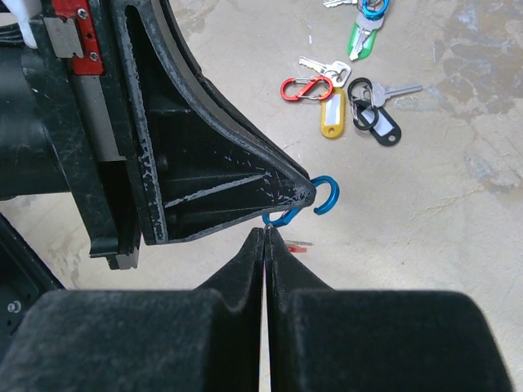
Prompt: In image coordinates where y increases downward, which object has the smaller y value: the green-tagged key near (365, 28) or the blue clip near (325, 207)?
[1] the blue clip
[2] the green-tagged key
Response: 2

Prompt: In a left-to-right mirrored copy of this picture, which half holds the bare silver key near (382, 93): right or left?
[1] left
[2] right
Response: 1

